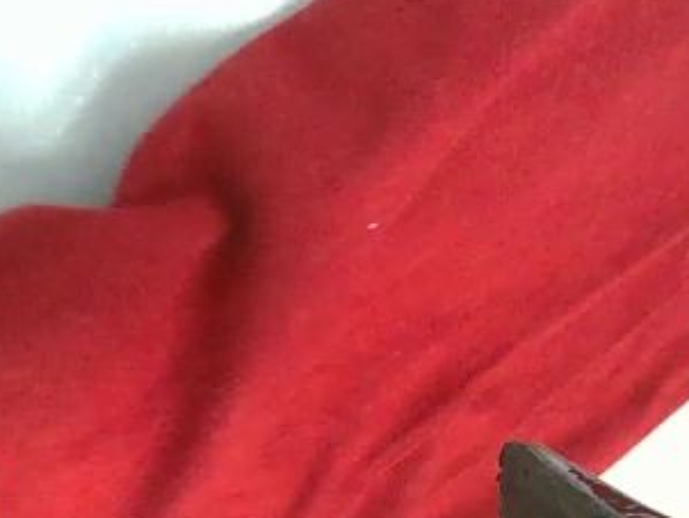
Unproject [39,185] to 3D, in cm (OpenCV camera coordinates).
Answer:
(-5.9, -1.4, 16.8)

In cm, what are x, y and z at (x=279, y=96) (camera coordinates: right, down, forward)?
(-1.4, -3.2, 18.1)

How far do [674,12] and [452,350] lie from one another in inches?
3.85

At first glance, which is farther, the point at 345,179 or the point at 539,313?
the point at 539,313

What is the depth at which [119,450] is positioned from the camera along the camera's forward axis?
0.187 meters

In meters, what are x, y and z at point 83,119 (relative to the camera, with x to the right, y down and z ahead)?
(-0.050, -0.027, 0.169)

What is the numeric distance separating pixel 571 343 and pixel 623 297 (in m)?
0.020

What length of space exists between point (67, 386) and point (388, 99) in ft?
0.286

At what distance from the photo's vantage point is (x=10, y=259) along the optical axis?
0.530ft

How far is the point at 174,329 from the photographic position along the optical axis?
183 millimetres

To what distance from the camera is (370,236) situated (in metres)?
0.199

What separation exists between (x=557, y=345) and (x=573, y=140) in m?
0.063

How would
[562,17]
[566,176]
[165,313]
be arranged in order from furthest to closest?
[566,176] → [562,17] → [165,313]

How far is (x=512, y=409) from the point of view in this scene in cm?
26.0

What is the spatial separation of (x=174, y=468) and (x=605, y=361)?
141mm

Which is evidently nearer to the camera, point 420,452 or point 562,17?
point 562,17

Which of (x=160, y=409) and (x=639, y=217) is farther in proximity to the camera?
(x=639, y=217)

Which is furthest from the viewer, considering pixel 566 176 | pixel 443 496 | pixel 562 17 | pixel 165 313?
pixel 443 496

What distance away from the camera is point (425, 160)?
19.8 centimetres

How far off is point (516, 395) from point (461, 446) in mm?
21

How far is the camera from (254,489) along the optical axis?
21.4cm

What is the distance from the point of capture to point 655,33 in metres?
0.231

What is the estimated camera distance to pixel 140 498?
19.5 centimetres
